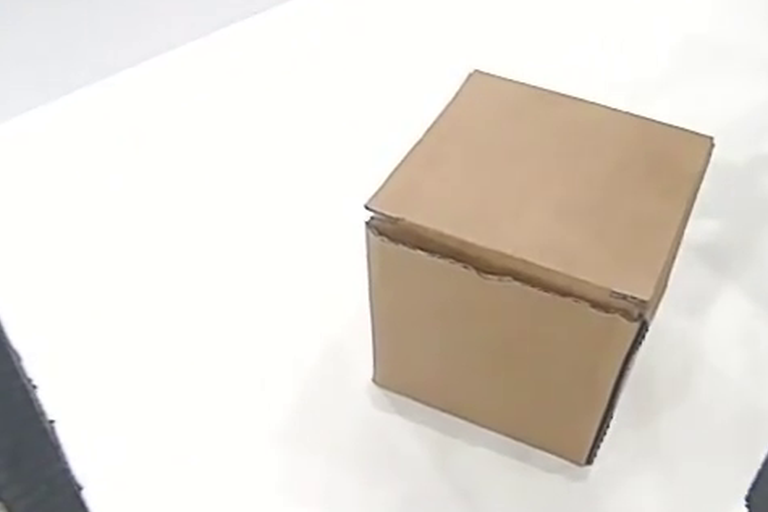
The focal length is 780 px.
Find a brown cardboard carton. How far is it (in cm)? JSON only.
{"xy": [527, 228], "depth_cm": 21.0}
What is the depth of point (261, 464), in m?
0.265
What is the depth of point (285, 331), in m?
0.299
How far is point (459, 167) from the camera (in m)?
0.226
